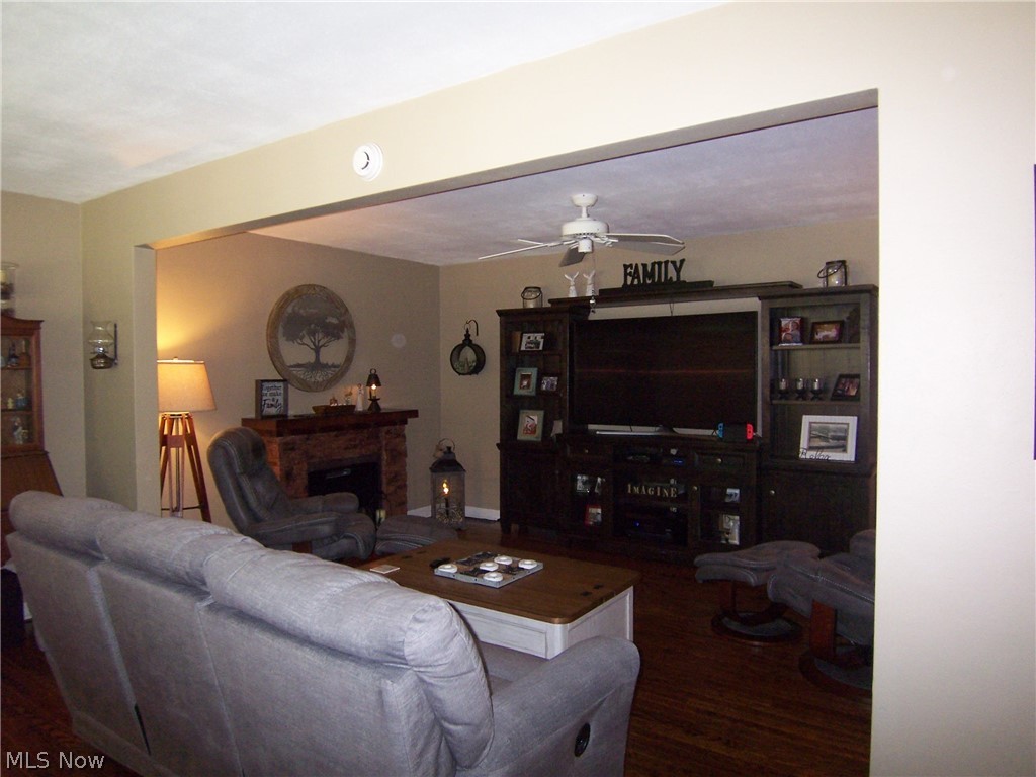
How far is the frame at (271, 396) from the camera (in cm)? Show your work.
Opposite edges: (271, 379), (271, 417)
Real span ~ 28.2 cm
Span in the image = 417 - 379 = 38 px
Focal length ~ 690 px
Distance from the camera = focal length * real span / span in the image = 690 * 28.2 / 38 = 512.1 cm
